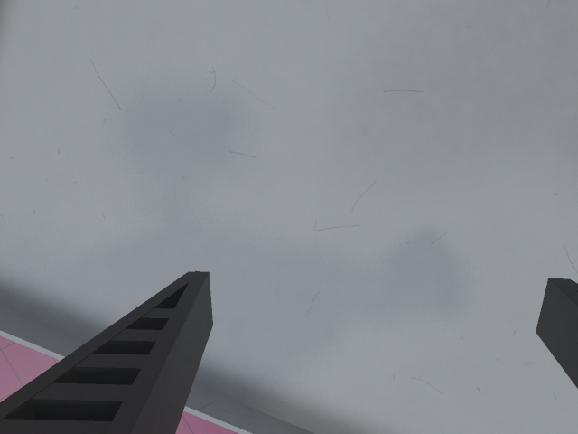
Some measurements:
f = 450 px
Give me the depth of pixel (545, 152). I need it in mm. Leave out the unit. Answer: 155
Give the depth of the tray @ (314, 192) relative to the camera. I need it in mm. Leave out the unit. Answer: 166
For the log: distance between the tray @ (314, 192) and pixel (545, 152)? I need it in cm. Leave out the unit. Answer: 8.3
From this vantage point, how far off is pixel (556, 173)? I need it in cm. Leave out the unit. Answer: 15.6
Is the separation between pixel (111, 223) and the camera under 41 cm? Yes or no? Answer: yes
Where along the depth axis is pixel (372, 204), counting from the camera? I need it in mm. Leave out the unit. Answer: 164
